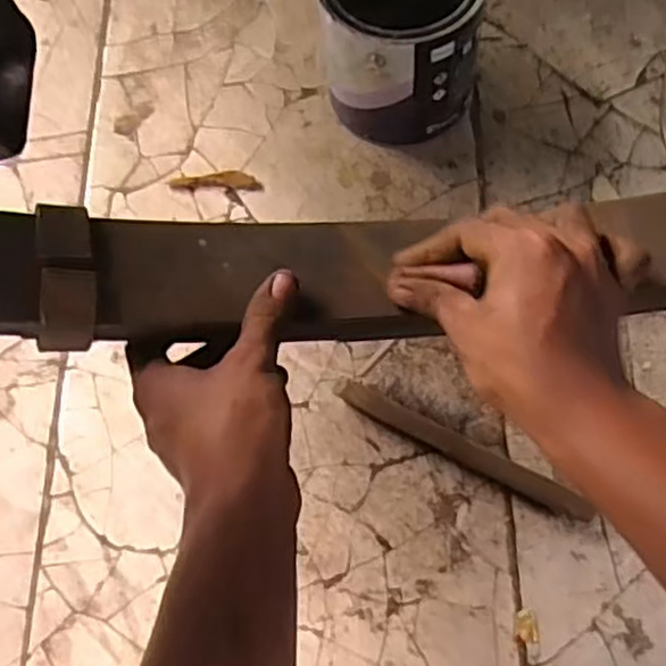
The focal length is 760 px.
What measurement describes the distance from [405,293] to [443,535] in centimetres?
29.2

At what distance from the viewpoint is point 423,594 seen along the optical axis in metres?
0.616

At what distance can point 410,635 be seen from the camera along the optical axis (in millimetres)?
607

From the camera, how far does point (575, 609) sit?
23.53 inches

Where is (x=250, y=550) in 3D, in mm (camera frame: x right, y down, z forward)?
(-33, 88, 309)

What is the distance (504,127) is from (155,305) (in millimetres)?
485

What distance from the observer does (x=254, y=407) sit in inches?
13.76

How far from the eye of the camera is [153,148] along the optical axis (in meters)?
0.782

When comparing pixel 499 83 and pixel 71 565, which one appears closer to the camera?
pixel 71 565

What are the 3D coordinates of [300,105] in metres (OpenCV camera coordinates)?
(-0.034, -0.237, 0.784)

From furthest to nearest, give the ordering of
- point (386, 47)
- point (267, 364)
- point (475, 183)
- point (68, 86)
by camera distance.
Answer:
point (68, 86) → point (475, 183) → point (386, 47) → point (267, 364)

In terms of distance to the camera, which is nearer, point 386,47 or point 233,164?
point 386,47

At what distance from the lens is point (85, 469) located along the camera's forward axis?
0.678 m

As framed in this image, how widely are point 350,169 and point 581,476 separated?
0.490 m

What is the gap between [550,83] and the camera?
76.7 cm

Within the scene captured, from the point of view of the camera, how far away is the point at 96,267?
1.297ft

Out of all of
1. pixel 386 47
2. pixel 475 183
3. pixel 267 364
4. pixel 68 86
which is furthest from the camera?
pixel 68 86

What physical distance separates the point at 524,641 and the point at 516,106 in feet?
1.658

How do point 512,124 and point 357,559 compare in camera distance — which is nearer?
point 357,559

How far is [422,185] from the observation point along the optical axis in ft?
2.432

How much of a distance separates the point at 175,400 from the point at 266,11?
1.977 feet

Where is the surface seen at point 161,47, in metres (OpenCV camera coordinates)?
(-0.186, -0.311, 0.823)

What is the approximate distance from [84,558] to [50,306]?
344 millimetres
